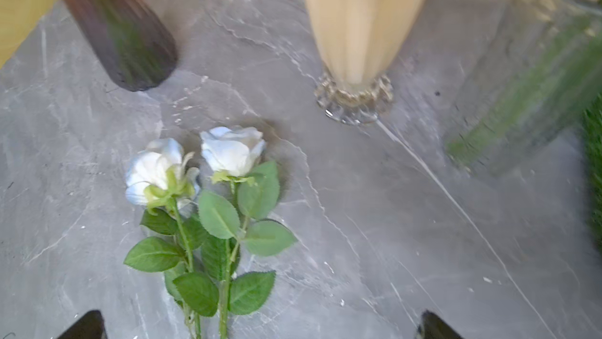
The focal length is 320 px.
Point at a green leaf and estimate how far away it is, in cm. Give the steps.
Location: (252, 287)
Edge pixels: (230, 293), (270, 293)
Span in the image = 270 − 230 = 40 px
Real span ≈ 3.9 cm
Distance = focal length × real span ÷ span in the image = 320 × 3.9 ÷ 40 = 31.2 cm
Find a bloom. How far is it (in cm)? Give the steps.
Location: (233, 149)
Edge pixels: (203, 154), (264, 148)
Span in the image = √((264 − 203)² + (154 − 148)²) = 61 px
Real span ≈ 6.5 cm
Distance = focal length × real span ÷ span in the image = 320 × 6.5 ÷ 61 = 34.1 cm
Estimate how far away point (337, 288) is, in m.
0.307
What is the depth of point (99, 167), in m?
0.420
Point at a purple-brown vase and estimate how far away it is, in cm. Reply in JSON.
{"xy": [131, 41], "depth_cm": 39.7}
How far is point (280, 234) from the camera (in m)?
0.338
